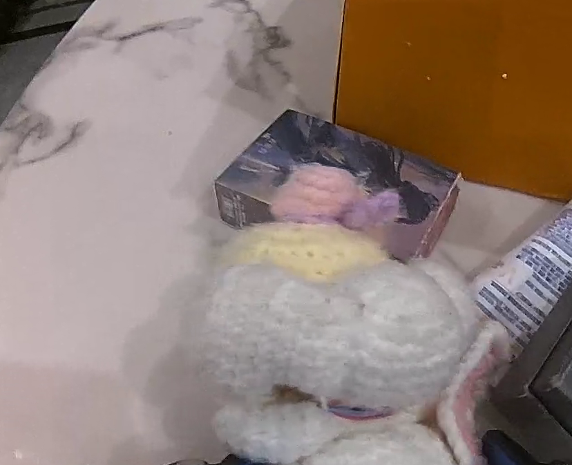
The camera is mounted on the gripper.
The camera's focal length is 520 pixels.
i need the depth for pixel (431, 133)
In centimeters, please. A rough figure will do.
About 22 cm
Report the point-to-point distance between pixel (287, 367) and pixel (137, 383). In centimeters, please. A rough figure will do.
About 9 cm
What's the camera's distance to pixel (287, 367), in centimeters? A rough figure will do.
About 11 cm
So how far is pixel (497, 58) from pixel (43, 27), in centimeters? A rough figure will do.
About 236 cm
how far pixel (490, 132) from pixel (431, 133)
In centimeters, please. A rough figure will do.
About 3 cm
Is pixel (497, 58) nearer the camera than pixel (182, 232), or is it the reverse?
Pixel (497, 58)
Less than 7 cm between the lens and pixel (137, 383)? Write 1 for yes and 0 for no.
0
